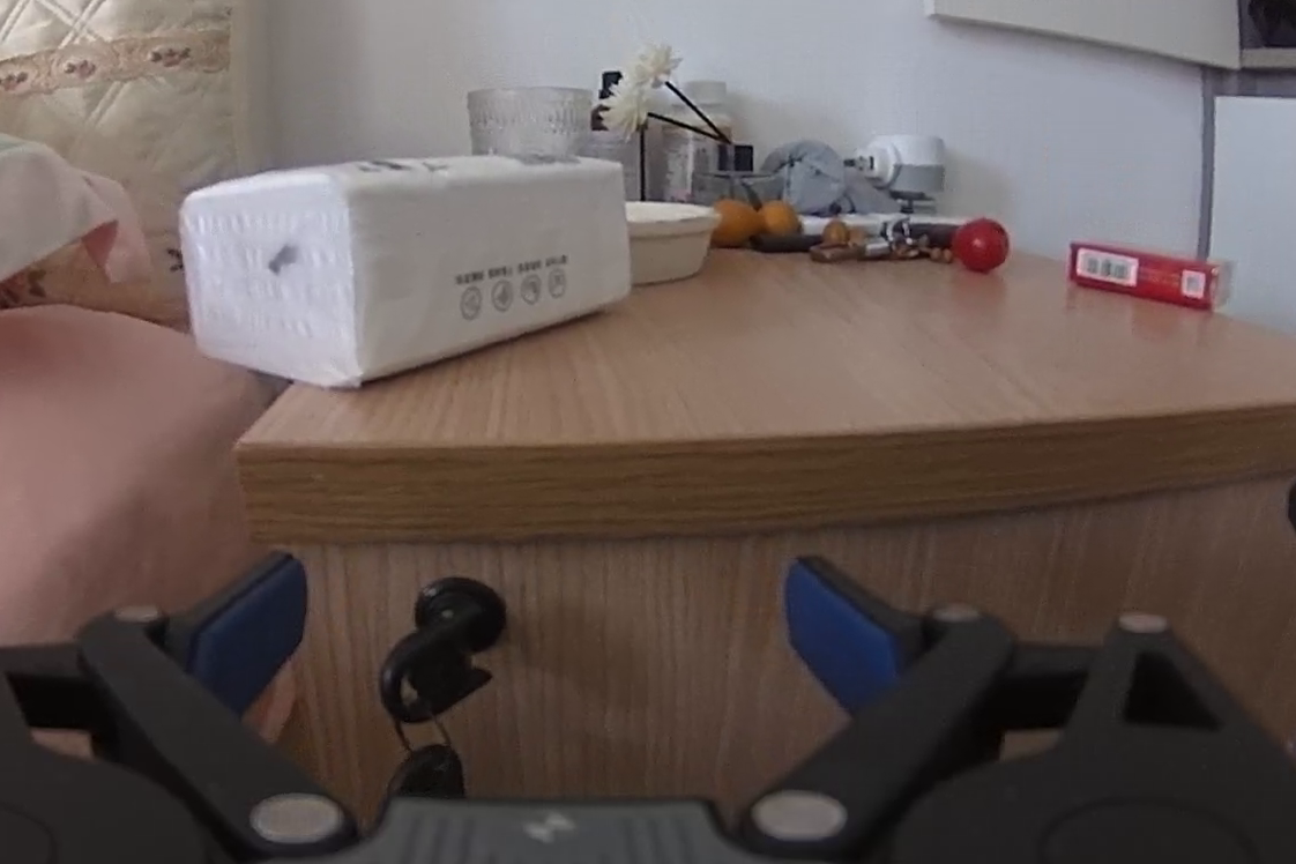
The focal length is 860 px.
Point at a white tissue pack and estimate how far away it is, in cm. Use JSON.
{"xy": [352, 273], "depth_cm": 21.3}
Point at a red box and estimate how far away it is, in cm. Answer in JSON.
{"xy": [1110, 268], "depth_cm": 36.3}
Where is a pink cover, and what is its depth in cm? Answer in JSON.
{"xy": [38, 471], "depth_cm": 26.4}
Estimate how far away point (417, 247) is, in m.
0.23
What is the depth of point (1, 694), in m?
0.07
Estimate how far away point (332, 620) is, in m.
0.20
